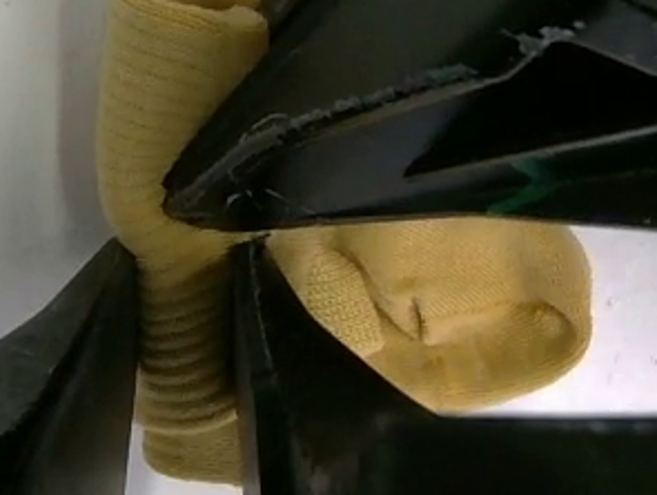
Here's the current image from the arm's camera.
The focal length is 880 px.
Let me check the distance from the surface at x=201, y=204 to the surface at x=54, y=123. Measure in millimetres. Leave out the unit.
32
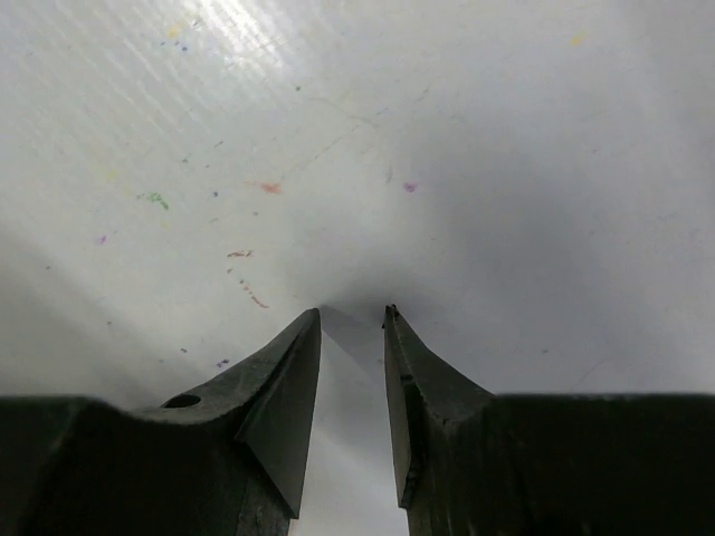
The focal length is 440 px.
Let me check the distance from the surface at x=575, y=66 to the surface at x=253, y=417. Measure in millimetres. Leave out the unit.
104
